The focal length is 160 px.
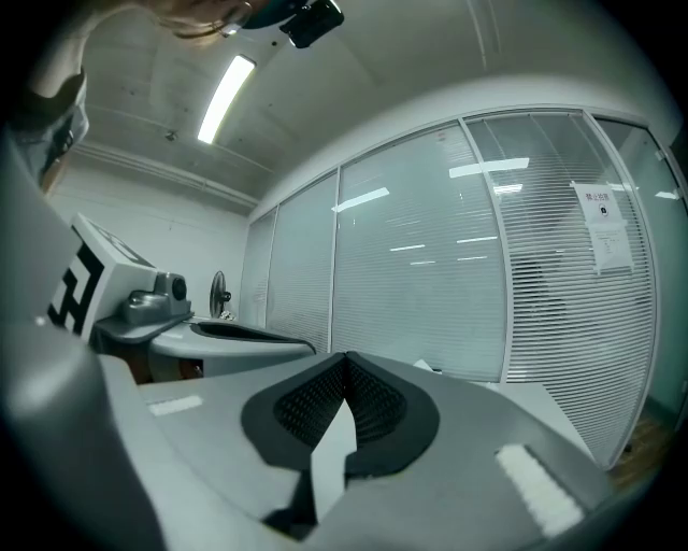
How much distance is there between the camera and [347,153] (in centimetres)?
130.6

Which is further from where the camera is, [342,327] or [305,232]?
[305,232]

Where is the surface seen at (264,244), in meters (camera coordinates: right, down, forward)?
(-1.113, -0.404, 2.075)

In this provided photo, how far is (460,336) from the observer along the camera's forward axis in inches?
26.17

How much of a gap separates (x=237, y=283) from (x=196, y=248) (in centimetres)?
91.4

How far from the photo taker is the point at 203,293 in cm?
211.3

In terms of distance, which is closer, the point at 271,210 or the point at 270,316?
the point at 270,316

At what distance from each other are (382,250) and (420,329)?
0.517 meters

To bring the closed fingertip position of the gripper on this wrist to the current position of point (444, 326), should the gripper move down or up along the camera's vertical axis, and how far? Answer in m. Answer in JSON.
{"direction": "down", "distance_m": 0.208}

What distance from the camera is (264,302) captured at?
185.1cm

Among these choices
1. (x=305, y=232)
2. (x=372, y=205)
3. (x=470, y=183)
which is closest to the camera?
(x=470, y=183)

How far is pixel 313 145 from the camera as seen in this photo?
5.627ft

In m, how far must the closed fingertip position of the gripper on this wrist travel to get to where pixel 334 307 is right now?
1.080

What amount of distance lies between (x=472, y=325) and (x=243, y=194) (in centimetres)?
331.0

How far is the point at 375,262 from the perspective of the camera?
1.012m

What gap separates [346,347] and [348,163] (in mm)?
1502

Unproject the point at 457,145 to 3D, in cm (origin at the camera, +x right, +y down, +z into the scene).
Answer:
(69.2, -80.0, 73.5)

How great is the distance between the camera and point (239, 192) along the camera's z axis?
2.256 meters

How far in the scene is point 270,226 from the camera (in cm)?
205.2

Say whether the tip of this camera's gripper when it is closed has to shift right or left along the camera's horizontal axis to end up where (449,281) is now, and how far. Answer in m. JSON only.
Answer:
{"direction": "right", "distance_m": 0.526}

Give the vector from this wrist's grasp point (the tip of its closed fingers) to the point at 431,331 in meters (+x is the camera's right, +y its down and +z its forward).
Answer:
(0.446, 0.244, 0.649)

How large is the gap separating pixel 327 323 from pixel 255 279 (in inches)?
59.71

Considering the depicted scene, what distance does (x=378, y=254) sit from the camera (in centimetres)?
100.5

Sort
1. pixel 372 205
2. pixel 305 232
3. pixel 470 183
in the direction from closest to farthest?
pixel 470 183, pixel 372 205, pixel 305 232

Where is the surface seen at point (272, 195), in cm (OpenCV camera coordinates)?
(-111.2, -119.2, 219.1)

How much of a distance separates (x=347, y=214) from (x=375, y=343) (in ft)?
3.083
